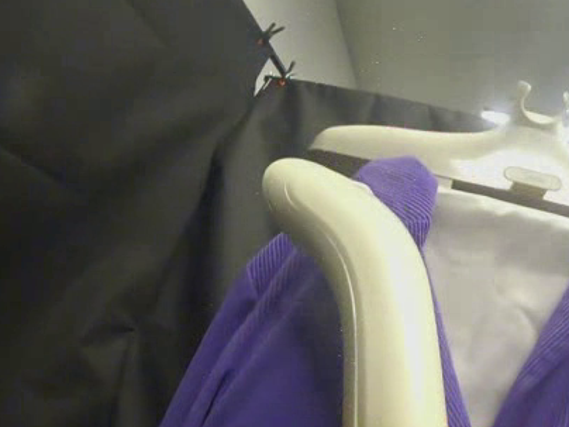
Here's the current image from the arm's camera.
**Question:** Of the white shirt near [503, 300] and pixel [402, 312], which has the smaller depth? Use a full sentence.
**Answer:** Between the white shirt near [503, 300] and pixel [402, 312], the one closer to the camera is pixel [402, 312].

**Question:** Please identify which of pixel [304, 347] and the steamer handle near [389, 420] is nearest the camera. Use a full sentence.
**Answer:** Of pixel [304, 347] and the steamer handle near [389, 420], the shallower in depth is the steamer handle near [389, 420].

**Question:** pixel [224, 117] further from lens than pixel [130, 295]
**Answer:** yes

